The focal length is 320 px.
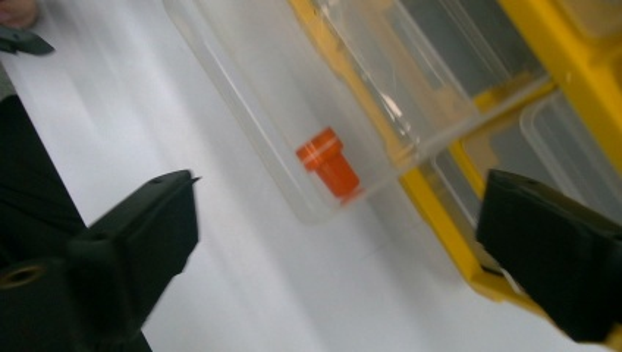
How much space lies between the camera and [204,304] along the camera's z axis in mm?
301

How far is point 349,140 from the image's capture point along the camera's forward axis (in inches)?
12.44

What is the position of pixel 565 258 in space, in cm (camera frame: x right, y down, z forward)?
(5.5, 1.8, 6.8)

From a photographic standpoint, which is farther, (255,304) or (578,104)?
(255,304)

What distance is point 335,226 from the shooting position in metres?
0.308

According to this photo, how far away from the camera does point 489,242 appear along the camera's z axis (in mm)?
92

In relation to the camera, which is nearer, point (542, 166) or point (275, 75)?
point (542, 166)

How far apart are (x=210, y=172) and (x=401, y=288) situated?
216 millimetres

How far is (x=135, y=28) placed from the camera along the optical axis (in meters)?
0.322

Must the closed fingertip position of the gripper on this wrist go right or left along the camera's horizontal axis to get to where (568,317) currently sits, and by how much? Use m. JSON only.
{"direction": "right", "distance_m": 0.046}

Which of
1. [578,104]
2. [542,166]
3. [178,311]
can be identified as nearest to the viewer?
[578,104]

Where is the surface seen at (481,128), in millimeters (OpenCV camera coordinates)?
(93, -26, 171)

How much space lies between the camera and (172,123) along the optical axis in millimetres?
315

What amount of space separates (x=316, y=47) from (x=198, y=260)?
0.239 metres

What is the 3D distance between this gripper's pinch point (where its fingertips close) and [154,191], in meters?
0.058

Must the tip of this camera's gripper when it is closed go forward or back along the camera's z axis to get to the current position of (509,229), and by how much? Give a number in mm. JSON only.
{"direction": "back", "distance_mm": 28}

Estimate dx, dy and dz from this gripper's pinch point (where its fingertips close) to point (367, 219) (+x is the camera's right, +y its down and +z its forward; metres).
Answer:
(0.047, 0.033, 0.197)

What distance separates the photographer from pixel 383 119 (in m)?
0.300

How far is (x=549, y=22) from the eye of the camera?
0.351 ft

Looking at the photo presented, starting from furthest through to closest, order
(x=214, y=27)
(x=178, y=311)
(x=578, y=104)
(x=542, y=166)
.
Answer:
(x=214, y=27)
(x=178, y=311)
(x=542, y=166)
(x=578, y=104)

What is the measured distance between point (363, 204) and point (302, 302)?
110 millimetres

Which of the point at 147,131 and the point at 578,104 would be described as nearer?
the point at 578,104

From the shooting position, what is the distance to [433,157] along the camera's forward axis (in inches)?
8.59

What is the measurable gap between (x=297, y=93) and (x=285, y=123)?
0.034 metres

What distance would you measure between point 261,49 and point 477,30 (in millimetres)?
202

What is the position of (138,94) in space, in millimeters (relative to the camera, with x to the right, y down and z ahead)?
(-171, -82, 317)

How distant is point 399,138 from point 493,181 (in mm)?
203
